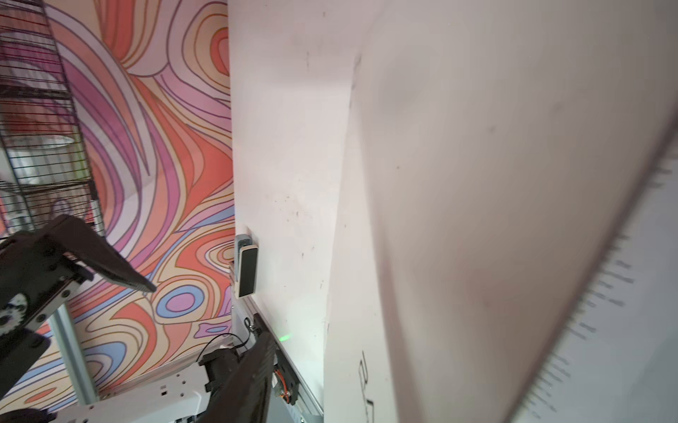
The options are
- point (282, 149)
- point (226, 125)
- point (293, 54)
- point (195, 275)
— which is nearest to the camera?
point (293, 54)

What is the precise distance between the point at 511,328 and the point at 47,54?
69.3cm

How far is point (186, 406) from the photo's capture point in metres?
0.390

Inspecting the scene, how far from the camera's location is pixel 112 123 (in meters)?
0.485

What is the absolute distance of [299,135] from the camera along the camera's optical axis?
345 mm

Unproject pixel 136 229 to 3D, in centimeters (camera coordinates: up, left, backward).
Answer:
(-4.2, 45.2, -56.6)

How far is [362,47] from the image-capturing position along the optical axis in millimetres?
237

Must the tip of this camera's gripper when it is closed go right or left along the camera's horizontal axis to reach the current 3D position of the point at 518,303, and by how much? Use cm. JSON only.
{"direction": "right", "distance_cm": 13.2}

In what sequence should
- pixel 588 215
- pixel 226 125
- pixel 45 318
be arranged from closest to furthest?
pixel 588 215 → pixel 45 318 → pixel 226 125

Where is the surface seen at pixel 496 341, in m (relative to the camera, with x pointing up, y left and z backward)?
(-0.091, -0.126, -0.175)

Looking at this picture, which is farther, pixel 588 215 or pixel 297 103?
pixel 297 103

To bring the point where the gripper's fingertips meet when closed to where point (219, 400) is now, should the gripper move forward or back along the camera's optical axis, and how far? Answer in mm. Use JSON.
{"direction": "back", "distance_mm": 31}

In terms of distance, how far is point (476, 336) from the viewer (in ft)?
0.610

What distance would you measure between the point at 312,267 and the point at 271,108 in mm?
255

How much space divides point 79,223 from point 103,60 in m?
0.443

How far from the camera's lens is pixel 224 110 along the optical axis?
1.963 ft

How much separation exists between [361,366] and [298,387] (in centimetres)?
23.0

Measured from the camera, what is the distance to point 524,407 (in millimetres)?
167

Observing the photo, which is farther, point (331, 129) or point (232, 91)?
point (232, 91)

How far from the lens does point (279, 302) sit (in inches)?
18.99

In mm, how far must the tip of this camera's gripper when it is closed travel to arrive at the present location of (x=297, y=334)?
383

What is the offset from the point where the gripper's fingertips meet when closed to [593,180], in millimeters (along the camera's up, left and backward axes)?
(65, -145, -33)

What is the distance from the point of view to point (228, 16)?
49.1cm

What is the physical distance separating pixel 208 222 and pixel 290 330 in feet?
1.245

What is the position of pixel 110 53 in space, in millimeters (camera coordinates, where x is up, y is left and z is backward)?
(281, 410, -451)

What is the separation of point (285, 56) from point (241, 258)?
375 millimetres

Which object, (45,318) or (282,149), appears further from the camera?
(282,149)
